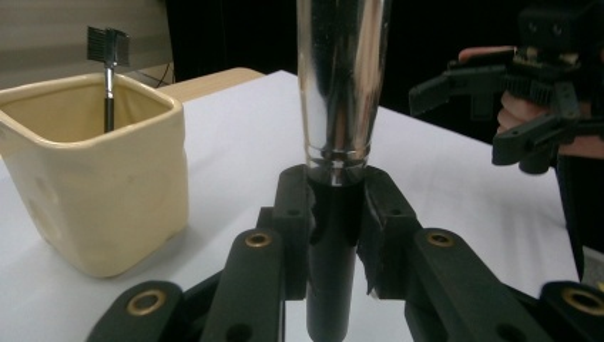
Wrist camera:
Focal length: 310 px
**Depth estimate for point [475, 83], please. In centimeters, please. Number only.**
26.3

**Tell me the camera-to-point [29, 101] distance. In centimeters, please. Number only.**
18.3

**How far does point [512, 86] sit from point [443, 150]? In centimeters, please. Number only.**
21.4

